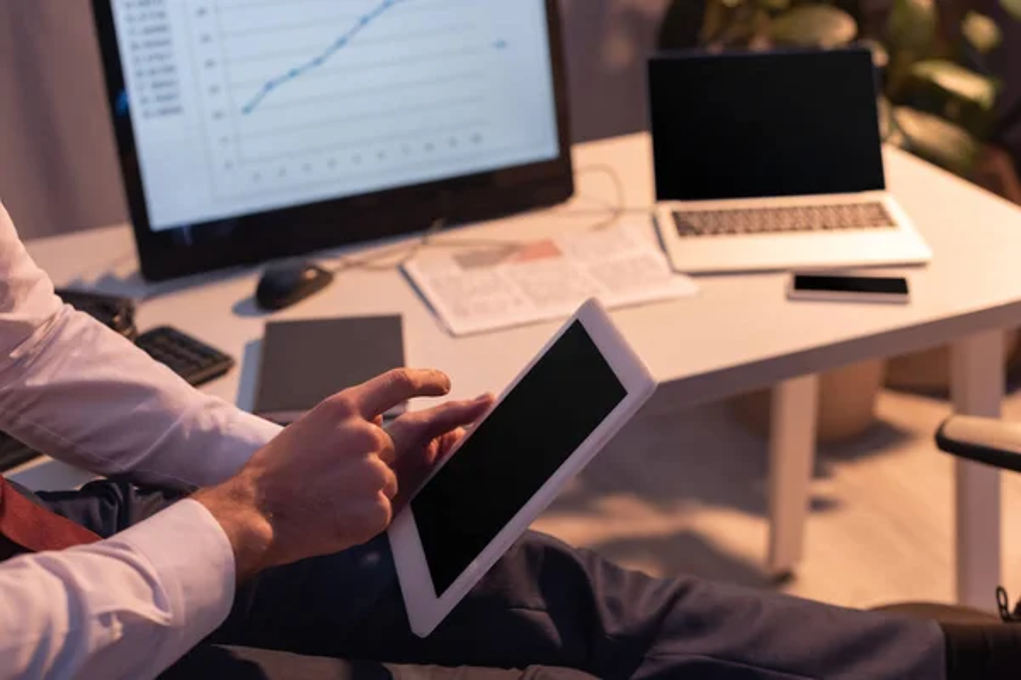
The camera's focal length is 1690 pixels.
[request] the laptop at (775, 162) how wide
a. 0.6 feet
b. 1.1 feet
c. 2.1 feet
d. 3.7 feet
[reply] b. 1.1 feet
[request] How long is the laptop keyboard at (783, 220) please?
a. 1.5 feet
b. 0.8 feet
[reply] b. 0.8 feet
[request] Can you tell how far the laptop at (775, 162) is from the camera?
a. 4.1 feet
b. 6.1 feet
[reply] b. 6.1 feet
